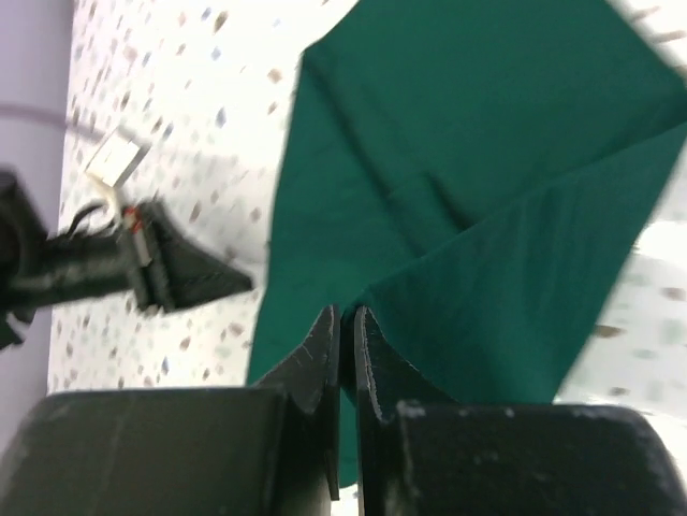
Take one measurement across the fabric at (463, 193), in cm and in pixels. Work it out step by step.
Physical size ≈ 33.1 cm
Edges: (281, 176), (650, 212)
Apparent size = √((650 - 281)² + (212 - 176)²) = 371 px
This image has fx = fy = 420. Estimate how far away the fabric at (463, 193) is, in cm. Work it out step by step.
Distance = focal length · physical size / apparent size = 420 · 33.1 / 371 = 37.5 cm
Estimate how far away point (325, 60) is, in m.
0.421
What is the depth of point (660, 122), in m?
0.299
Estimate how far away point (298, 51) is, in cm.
43.7
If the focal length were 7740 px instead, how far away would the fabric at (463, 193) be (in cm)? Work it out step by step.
Distance = focal length · physical size / apparent size = 7740 · 33.1 / 371 = 690.5 cm
